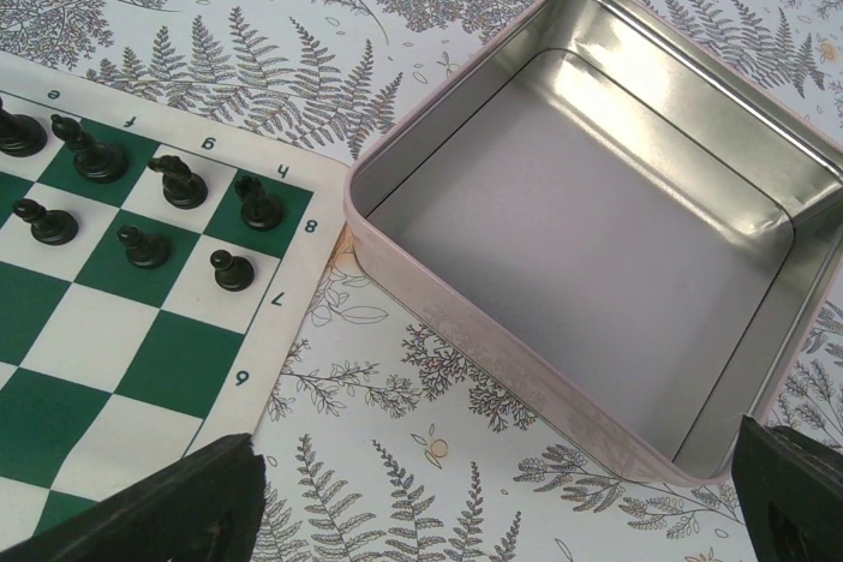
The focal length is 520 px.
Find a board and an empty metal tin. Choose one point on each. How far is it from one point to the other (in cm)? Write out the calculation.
Board: pixel (60, 334), depth ≈ 20.7 cm
Empty metal tin: pixel (468, 304), depth ≈ 18.9 cm
Gap in the image plane ≈ 16.7 cm
Depth gap = 20.7 − 18.9 = 1.8 cm
Distance = √(gap in the image plane² + depth gap²) = √(16.7² + 1.8²) = 16.8 cm
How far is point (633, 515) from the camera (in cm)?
22.5
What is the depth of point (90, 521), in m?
0.063
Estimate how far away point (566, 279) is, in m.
0.258
